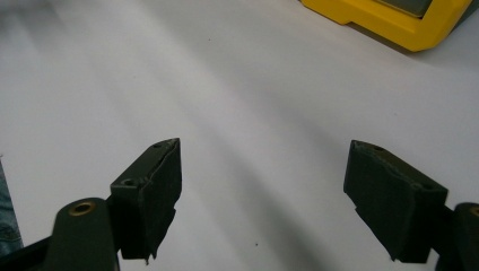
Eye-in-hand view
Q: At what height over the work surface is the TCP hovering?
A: approx. 0.062 m
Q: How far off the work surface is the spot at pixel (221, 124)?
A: approx. 0.000 m
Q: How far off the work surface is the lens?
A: approx. 0.163 m
